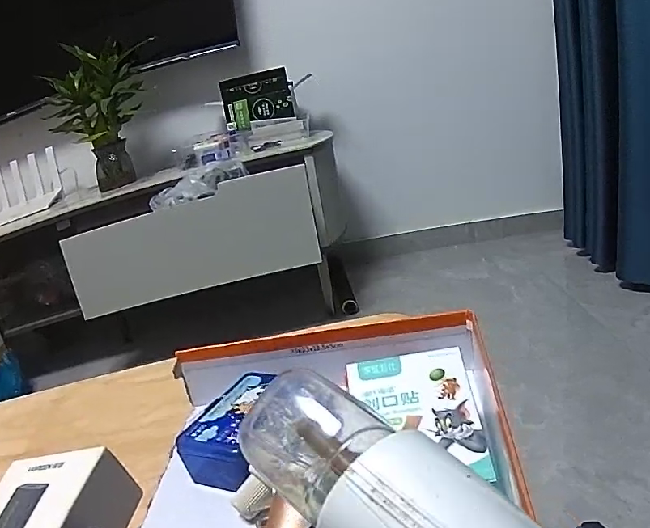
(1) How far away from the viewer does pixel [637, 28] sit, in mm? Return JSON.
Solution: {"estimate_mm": 1181}
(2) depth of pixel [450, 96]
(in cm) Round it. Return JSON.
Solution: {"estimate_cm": 173}
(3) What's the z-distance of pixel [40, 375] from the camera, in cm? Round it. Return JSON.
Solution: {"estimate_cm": 160}
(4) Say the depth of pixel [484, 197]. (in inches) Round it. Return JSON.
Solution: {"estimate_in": 73}
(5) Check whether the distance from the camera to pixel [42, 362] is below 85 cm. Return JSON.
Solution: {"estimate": false}
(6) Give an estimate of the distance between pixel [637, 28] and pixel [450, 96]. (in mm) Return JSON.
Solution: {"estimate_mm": 640}
